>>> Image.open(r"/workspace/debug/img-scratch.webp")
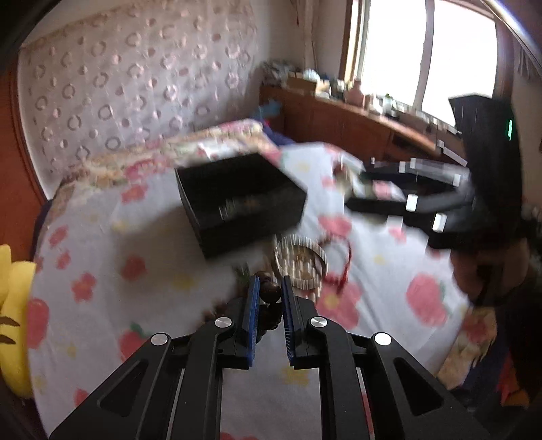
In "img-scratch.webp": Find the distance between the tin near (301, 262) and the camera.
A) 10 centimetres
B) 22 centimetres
B
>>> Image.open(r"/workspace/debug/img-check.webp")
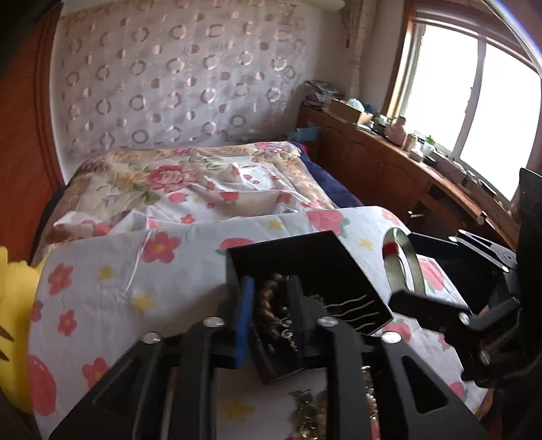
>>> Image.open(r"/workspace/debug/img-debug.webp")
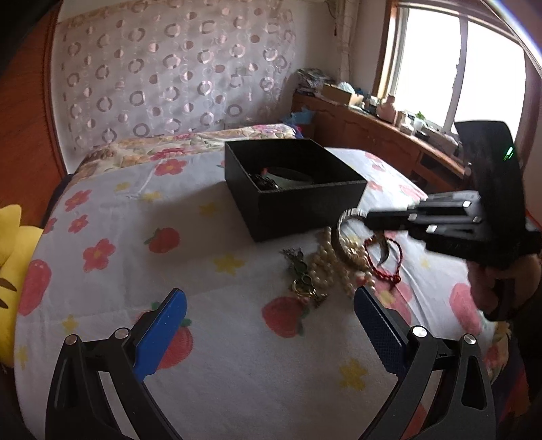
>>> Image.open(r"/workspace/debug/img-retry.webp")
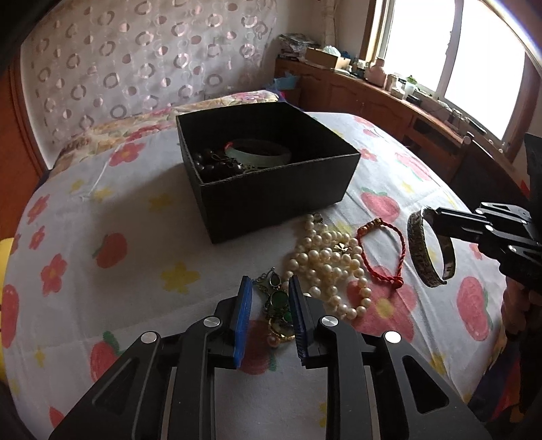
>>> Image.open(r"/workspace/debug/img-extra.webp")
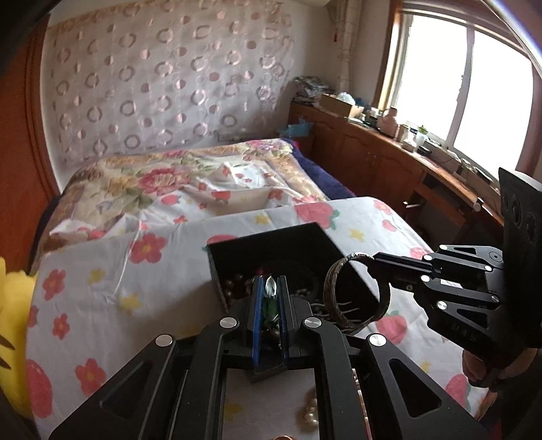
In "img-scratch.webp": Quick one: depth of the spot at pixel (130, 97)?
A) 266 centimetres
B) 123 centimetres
B
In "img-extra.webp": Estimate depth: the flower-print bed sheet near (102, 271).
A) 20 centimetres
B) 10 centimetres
A
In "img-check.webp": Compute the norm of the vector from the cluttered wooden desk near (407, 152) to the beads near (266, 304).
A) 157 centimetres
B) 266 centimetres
A
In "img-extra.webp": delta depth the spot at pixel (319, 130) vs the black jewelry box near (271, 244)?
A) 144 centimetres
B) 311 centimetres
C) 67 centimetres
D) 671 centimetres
A
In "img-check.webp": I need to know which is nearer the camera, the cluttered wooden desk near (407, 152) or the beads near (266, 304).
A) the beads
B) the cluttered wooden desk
A
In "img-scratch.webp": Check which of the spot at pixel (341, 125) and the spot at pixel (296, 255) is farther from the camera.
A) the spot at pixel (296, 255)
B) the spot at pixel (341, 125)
B
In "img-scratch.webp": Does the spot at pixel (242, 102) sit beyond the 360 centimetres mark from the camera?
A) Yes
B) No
B
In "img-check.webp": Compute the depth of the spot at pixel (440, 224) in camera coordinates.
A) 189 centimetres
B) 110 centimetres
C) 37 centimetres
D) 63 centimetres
B
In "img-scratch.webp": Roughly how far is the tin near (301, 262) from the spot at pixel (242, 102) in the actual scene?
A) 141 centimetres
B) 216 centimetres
B
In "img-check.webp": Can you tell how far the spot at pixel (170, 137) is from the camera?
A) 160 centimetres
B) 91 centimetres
A
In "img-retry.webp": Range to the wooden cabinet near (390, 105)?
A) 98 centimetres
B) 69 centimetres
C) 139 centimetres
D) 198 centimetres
A
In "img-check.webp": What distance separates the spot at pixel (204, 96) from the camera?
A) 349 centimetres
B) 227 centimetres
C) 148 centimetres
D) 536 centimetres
C
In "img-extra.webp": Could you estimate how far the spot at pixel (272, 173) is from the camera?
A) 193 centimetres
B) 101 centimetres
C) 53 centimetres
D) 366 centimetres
B
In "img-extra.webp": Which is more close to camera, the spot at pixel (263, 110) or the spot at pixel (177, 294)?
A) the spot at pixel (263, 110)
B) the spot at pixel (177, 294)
B
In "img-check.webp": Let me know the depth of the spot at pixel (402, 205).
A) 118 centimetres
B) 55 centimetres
A
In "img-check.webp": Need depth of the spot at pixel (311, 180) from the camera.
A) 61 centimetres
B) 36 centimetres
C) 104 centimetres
C
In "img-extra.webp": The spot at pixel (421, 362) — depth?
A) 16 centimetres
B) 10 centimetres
A
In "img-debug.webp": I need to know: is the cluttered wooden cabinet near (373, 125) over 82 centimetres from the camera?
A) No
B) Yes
B
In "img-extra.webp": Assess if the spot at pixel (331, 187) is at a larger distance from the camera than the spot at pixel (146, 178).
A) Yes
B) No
A
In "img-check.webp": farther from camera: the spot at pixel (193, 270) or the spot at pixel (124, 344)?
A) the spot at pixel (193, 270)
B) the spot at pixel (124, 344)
A
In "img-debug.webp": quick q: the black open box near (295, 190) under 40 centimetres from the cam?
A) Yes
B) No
A
